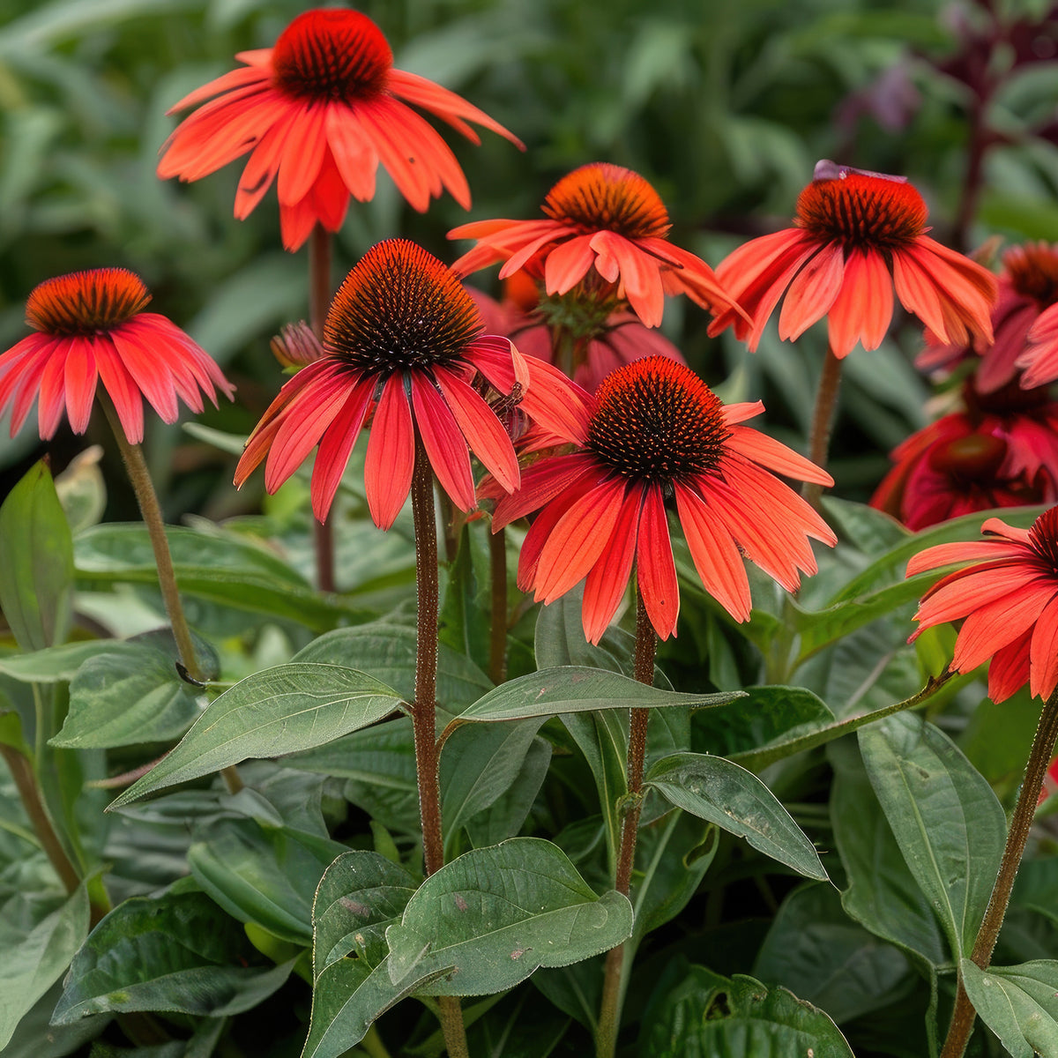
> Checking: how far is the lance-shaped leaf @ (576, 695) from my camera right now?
0.429 m
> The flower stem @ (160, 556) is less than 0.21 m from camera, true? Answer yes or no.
no
